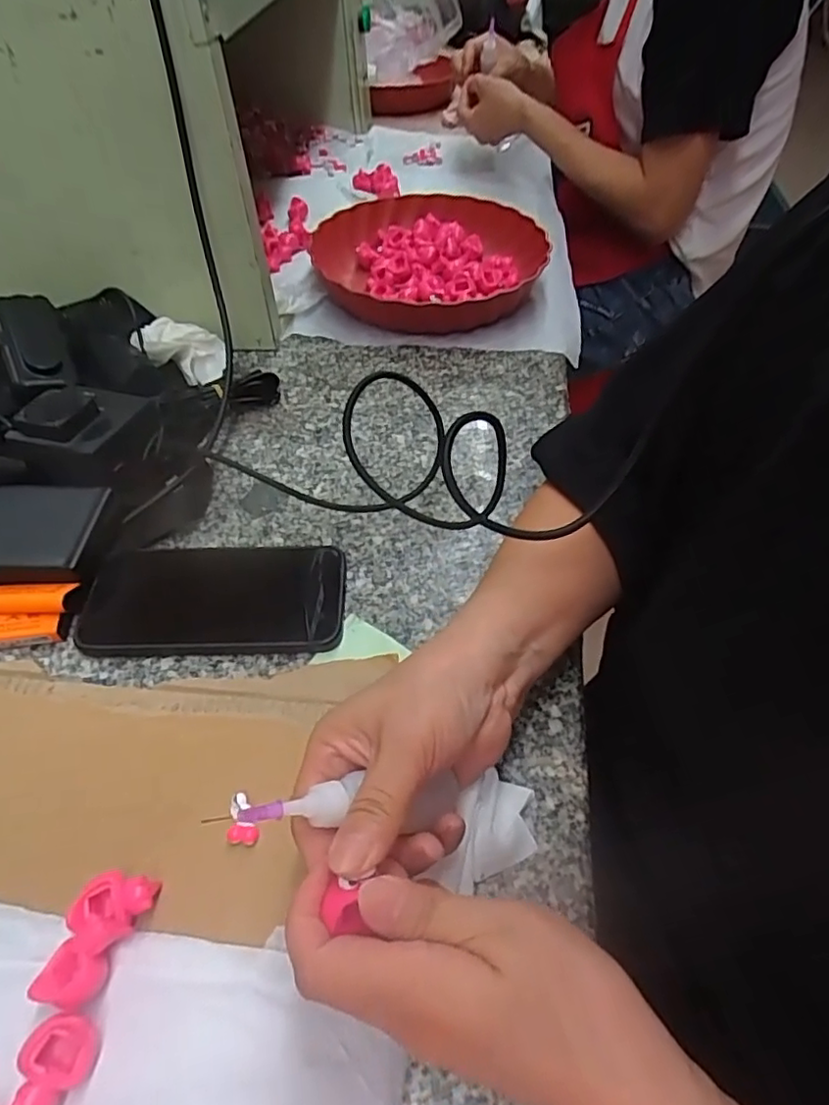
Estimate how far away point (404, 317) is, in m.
0.613
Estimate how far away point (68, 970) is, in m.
0.238
